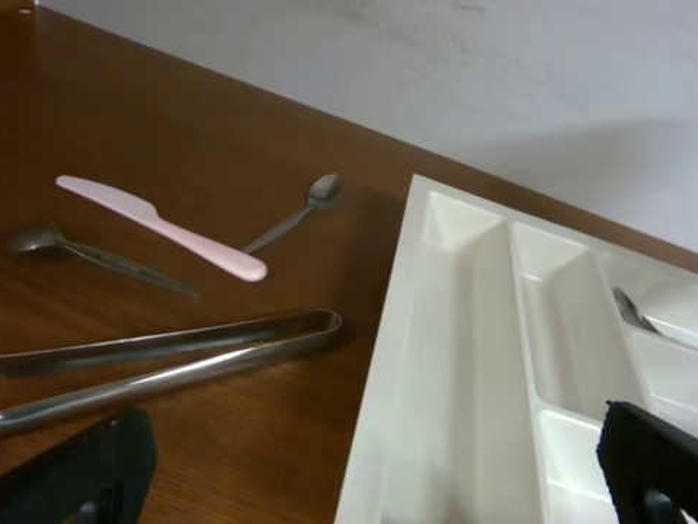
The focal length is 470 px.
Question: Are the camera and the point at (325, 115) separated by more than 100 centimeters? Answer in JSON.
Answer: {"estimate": false}

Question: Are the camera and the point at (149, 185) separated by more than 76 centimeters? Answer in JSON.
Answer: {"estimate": false}

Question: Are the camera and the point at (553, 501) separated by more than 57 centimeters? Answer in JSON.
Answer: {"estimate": false}

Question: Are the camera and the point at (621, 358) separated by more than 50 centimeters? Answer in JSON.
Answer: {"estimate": false}

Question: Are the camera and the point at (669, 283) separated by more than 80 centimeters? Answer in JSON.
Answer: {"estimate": false}

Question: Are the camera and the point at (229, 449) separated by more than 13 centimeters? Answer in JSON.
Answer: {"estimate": true}

